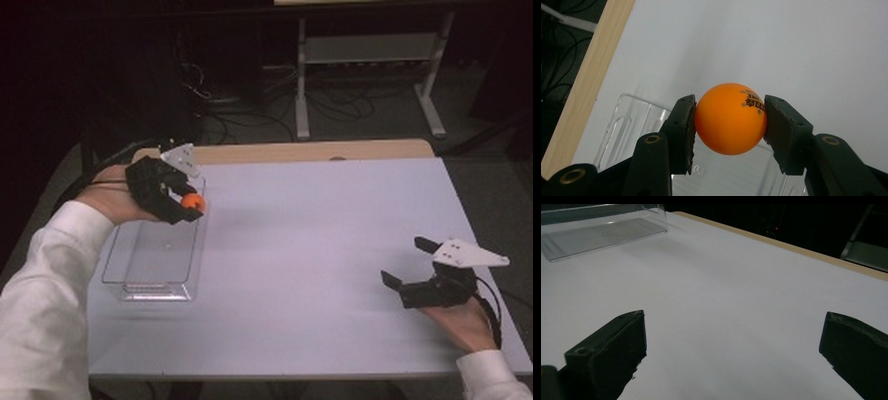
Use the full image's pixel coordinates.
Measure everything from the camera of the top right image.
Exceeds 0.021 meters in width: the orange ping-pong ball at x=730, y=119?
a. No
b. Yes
b
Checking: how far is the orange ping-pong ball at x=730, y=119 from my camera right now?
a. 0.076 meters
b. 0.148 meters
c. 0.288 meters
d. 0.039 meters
a
